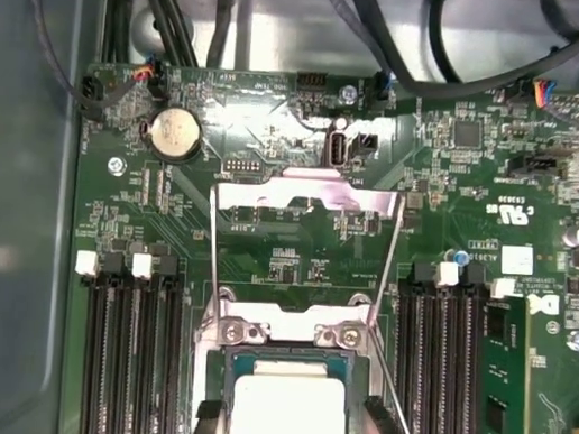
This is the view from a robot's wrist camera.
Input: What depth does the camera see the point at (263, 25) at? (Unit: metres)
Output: 0.207
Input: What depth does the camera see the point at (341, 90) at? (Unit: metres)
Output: 0.190
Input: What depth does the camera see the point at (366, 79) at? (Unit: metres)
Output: 0.194
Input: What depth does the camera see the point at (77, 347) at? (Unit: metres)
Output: 0.169
